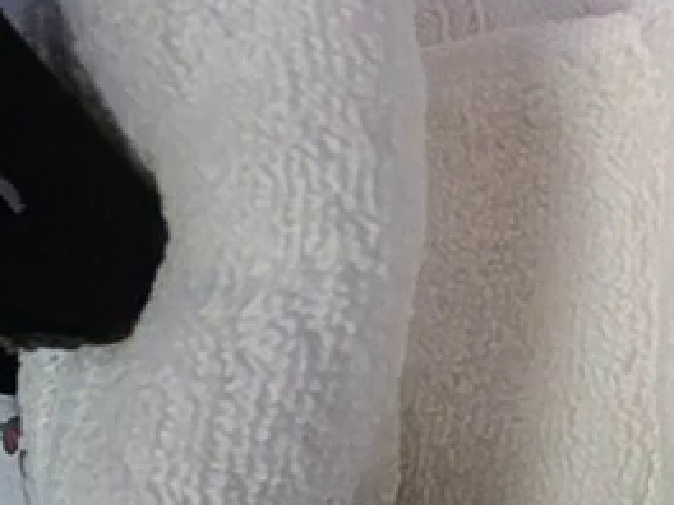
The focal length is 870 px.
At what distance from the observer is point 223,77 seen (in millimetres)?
82

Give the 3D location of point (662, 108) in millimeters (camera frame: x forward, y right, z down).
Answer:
(104, 42, -17)

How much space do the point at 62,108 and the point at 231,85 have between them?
0.017 meters

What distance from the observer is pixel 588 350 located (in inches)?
4.19

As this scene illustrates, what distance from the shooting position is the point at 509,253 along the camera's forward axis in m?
0.112

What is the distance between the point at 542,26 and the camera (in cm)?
11.3

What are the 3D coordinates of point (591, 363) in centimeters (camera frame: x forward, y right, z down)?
(10.6, 3.2, 1.4)

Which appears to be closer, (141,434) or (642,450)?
(141,434)

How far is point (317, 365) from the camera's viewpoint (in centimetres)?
7.9

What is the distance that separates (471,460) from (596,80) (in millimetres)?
51

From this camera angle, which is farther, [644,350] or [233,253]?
[644,350]

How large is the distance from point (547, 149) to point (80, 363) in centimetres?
6.4

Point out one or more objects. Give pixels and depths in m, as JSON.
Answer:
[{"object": "cream towel", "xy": [241, 312], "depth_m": 0.079}]

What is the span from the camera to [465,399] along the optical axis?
11.2 centimetres

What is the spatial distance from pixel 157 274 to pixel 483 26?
60mm

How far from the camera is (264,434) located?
77 millimetres

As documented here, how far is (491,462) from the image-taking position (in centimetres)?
10.9
